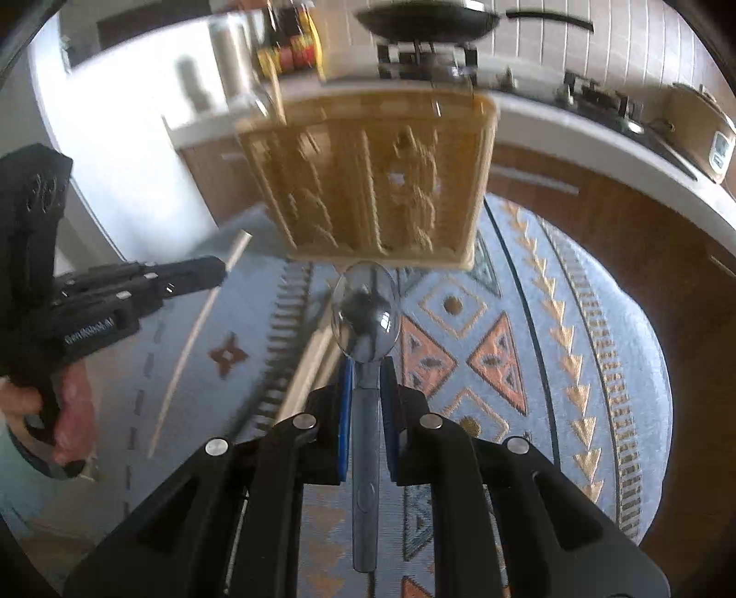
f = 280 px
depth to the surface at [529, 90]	309 mm
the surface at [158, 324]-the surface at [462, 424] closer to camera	the surface at [462, 424]
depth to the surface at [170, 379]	199 mm
